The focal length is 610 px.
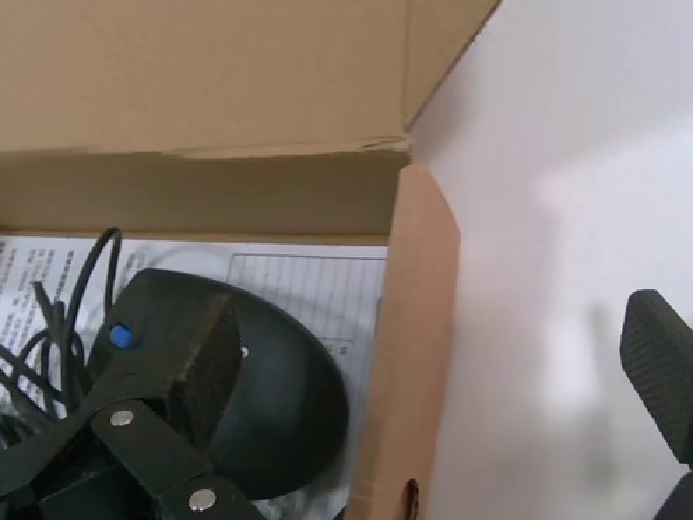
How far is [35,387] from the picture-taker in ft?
0.748

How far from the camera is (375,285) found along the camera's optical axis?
0.201 meters

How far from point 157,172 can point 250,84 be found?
0.142 feet

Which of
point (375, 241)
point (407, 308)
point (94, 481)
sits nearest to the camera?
point (94, 481)

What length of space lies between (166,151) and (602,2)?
0.149 meters

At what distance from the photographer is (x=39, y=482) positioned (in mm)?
92

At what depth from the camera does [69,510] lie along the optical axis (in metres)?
0.095

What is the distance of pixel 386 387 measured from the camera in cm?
14.1

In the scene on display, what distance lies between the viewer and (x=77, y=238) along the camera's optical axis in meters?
0.257

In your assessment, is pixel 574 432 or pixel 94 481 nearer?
pixel 94 481

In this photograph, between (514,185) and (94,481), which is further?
(514,185)

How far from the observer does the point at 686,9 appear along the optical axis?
0.188 m

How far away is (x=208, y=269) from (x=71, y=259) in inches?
2.58

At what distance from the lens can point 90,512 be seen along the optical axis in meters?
0.098

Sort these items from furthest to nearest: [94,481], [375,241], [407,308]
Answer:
[375,241] → [407,308] → [94,481]

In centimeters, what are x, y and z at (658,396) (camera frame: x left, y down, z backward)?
(-6.6, 2.9, -12.2)

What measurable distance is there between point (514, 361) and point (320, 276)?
71 mm

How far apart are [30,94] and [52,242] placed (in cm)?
7.6

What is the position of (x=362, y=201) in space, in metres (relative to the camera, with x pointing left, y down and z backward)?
(-0.005, -0.017, -0.182)

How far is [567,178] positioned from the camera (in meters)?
0.187

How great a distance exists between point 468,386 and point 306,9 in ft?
0.385

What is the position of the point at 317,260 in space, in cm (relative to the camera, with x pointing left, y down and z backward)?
(0.9, 0.0, -21.2)
